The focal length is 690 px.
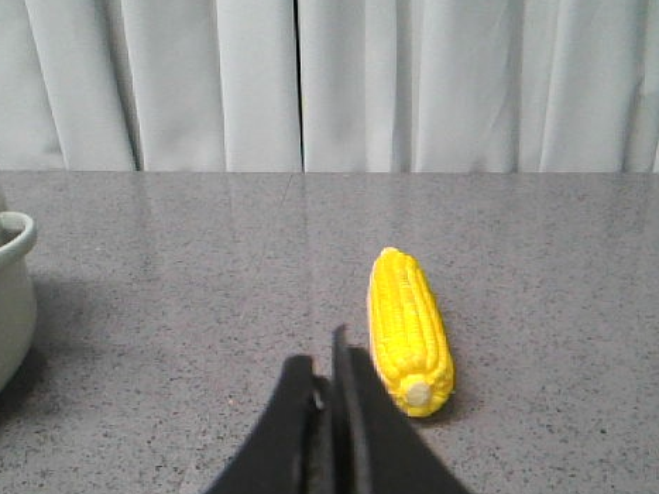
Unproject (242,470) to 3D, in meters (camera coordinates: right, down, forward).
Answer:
(-0.010, 0.025, 0.080)

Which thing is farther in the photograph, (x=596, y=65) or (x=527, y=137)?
(x=527, y=137)

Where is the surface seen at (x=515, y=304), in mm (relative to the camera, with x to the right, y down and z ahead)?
(143, 44, 542)

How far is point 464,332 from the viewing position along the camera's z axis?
1.676ft

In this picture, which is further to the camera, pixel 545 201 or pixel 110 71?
pixel 110 71

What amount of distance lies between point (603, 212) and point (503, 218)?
9.8cm

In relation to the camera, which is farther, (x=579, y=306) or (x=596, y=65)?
(x=596, y=65)

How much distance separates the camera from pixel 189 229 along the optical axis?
2.218ft

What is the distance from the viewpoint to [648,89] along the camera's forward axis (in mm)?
736

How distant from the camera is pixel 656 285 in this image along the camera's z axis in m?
0.563

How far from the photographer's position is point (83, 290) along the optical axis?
22.64 inches

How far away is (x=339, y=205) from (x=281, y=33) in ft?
0.633

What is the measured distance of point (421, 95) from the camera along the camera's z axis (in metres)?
0.752

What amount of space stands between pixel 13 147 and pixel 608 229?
2.182 feet

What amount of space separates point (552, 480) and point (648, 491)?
0.157 ft

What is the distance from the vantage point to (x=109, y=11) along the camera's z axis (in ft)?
2.451

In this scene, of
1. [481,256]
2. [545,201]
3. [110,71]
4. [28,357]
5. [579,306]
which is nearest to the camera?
[28,357]

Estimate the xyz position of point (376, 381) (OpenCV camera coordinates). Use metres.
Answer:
(0.007, 0.020, 0.102)

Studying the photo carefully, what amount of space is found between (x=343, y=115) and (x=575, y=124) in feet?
0.820

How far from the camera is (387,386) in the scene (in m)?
0.412

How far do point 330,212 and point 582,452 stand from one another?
0.363 metres

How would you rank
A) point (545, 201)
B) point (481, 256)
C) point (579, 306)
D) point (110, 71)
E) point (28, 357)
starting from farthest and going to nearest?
point (110, 71)
point (545, 201)
point (481, 256)
point (579, 306)
point (28, 357)

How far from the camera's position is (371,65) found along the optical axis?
0.744 meters
